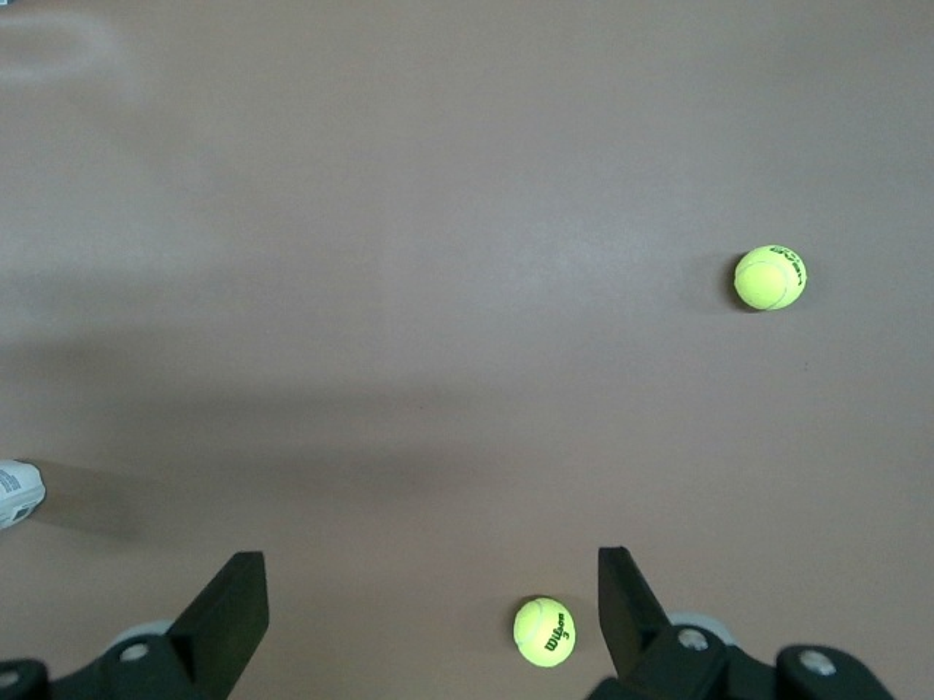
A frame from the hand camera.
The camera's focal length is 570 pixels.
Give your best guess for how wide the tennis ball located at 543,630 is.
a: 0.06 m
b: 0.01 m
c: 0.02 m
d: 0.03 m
a: 0.06 m
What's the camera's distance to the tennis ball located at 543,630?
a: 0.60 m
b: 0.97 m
a: 0.60 m
